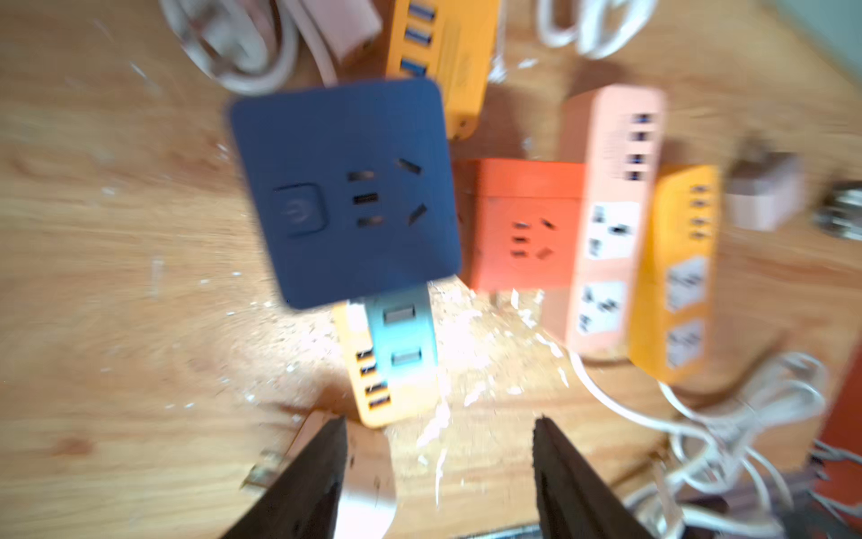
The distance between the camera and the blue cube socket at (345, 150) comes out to 8.9 centimetres.
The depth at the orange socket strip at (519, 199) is 14.8 centimetres.
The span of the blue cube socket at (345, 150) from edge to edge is 5.8 centimetres.
